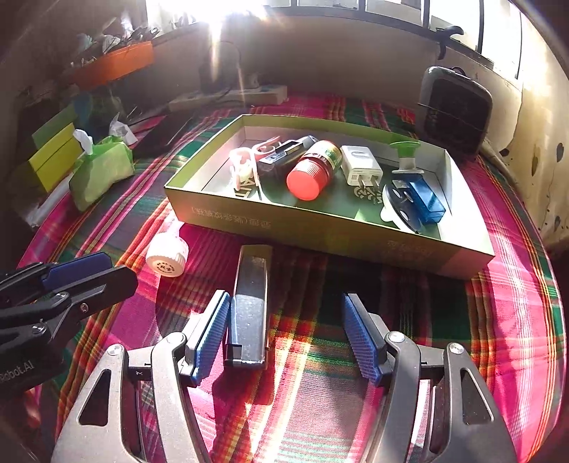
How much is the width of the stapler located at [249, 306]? Roughly 2.0 cm.
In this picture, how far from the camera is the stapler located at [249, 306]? Roughly 11.0 cm.
